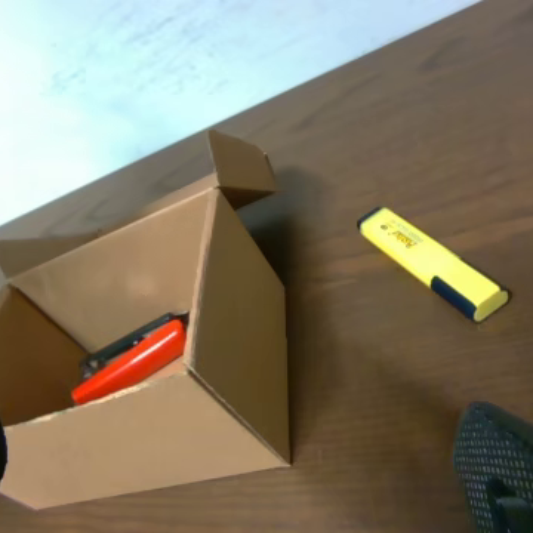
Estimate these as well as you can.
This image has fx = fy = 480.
So how far away from us is the yellow marker at 459,283 in this picture? No need to be exact. Reply in plain English.
=> Somewhere near 0.26 metres.
Width of the yellow marker at 459,283 please. No need to be exact. Reply in plain English.
=> 0.02 metres or so.
Next: the box at 190,428 or the red marker at 160,348, which is closer to the camera? Reply in plain English.
=> The box.
